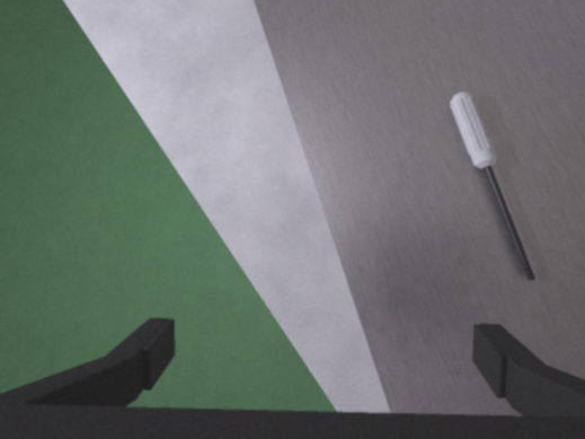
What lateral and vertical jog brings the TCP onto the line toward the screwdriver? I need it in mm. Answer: 98 millimetres right, 47 millimetres up
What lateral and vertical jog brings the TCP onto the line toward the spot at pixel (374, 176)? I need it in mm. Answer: 35 millimetres right, 36 millimetres up
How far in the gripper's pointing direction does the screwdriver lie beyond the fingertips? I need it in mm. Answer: 115 millimetres
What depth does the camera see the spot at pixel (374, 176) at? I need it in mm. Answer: 247 millimetres
